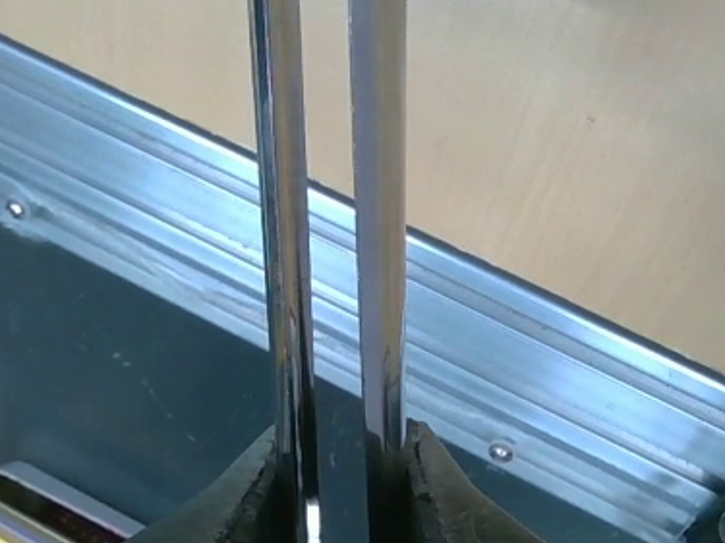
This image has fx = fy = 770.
In terms of distance from the camera, by what margin does pixel (70, 393) exceed pixel (567, 242) (millimetres)? Return JSON.
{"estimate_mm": 171}
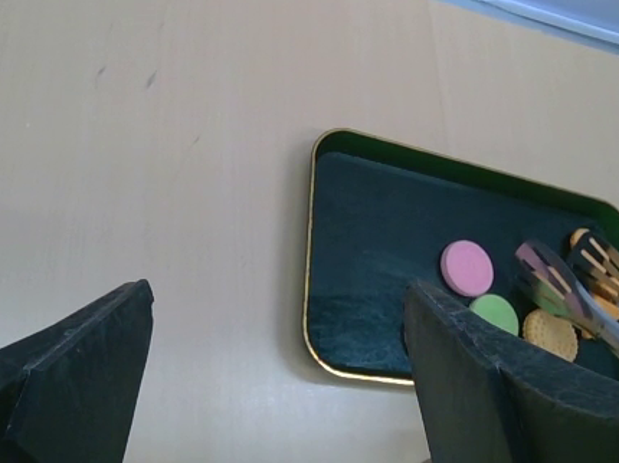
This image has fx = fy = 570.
In terms of distance from the camera, by what margin does pixel (560, 329) exceed pixel (88, 180) (millimetres)? Return JSON.
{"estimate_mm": 89}
